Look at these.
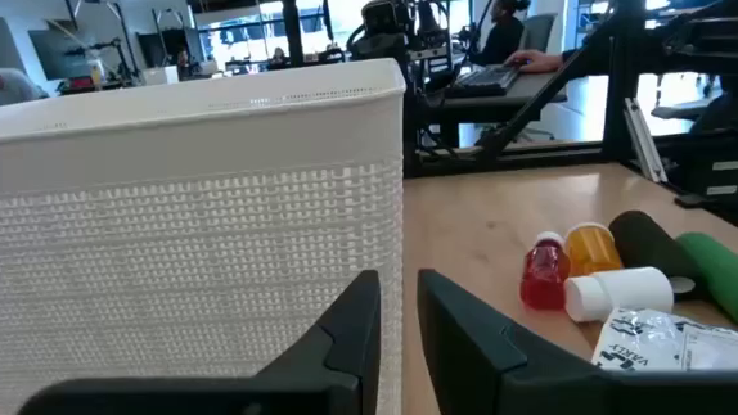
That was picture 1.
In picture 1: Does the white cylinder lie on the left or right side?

Right

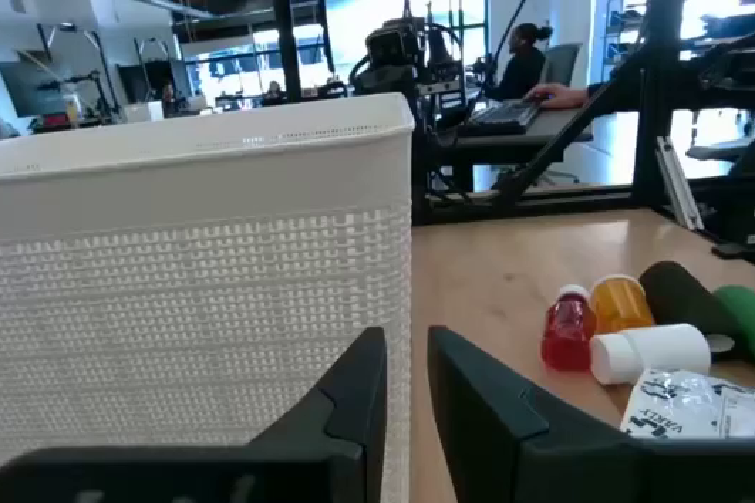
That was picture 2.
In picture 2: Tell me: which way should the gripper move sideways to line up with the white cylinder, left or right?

Right

